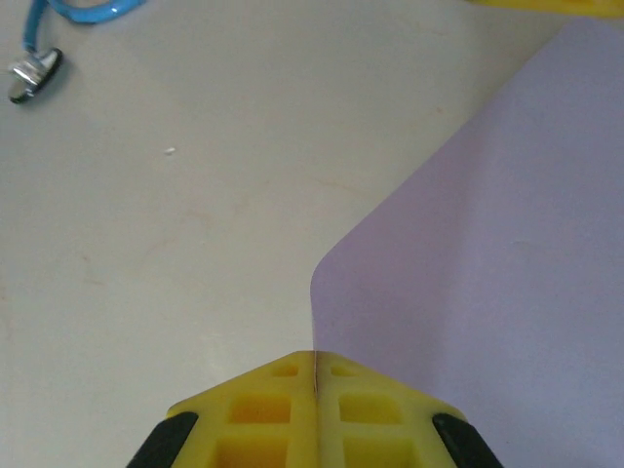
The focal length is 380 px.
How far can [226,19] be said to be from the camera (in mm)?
222

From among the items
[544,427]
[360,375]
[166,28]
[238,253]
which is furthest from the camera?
[166,28]

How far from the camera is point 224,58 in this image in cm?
20.9

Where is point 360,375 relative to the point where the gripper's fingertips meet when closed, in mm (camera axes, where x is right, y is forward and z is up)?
(9, -16, 5)

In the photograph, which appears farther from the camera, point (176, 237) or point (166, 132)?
point (166, 132)

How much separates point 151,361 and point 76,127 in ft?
0.511

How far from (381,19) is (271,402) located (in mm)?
184

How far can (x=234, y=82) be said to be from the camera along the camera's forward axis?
200mm

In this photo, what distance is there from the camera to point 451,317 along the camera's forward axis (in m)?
0.128

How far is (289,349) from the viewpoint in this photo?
5.53 inches

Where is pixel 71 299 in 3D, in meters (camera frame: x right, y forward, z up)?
(-0.113, 0.179, -0.031)

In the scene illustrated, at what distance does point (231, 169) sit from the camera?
0.180 m

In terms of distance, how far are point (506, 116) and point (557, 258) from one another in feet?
0.194

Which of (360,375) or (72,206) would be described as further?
(72,206)

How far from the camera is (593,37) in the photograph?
0.150 m

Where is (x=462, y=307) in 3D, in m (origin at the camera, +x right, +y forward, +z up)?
(0.051, 0.128, -0.025)

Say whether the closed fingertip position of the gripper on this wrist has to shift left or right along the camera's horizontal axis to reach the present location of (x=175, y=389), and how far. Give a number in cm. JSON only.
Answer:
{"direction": "left", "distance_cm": 5.4}

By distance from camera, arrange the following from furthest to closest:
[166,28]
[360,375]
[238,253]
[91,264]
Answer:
1. [166,28]
2. [91,264]
3. [238,253]
4. [360,375]

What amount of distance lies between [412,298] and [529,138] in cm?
7.5

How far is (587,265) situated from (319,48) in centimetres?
15.1

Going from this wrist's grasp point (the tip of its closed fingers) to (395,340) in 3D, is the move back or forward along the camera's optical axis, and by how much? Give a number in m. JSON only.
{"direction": "forward", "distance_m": 0.037}

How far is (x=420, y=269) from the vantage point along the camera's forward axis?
0.137m

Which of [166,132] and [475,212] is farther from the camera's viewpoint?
[166,132]

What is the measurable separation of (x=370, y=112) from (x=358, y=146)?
0.018m

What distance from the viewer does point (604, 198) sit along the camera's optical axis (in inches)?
5.02

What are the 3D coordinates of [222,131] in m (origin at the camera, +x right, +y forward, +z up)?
(-0.043, 0.190, 0.051)

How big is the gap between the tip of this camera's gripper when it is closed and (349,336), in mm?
44
